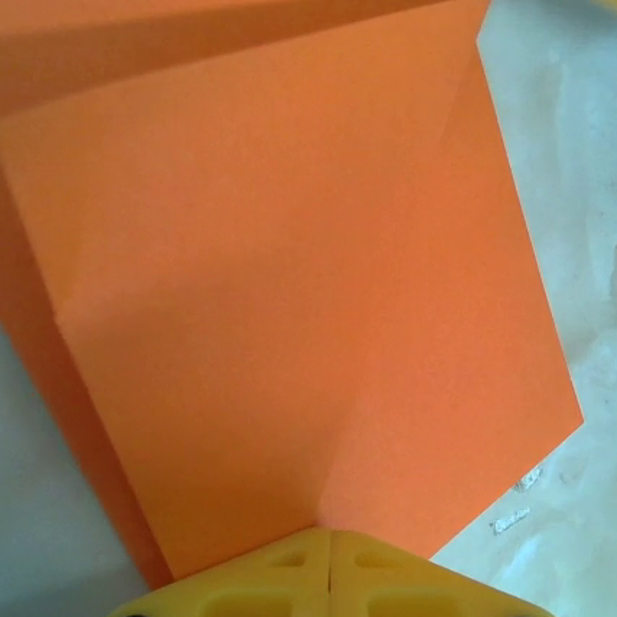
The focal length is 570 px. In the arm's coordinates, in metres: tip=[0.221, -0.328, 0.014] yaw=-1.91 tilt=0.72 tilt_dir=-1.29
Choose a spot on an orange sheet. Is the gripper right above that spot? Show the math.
Orange sheet: pixel (285, 398)
Going straight down, the gripper lands at: (330, 558)
Error right in the image ~ -0.010 m
Error up in the image ~ 0.027 m
Image right, in the arm's axes = (cos(yaw), sin(yaw)) = (cos(-1.91), sin(-1.91)) = (-0.333, -0.943)
Image up, in the arm's axes = (-sin(yaw), cos(yaw)) = (0.943, -0.333)
Move = error right * image right + error up * image up = -0.010 * (-0.333, -0.943) + 0.027 * (0.943, -0.333) = (0.029, 0.000) m
New position = tip + move = (0.221, -0.328) + (0.029, 0.000) = (0.250, -0.328) m
Length of the move = sqrt(0.029**2 + 0.000**2) = 0.029 m
Lined up (within 0.02 m)? 0.029 >= 0.02, so no
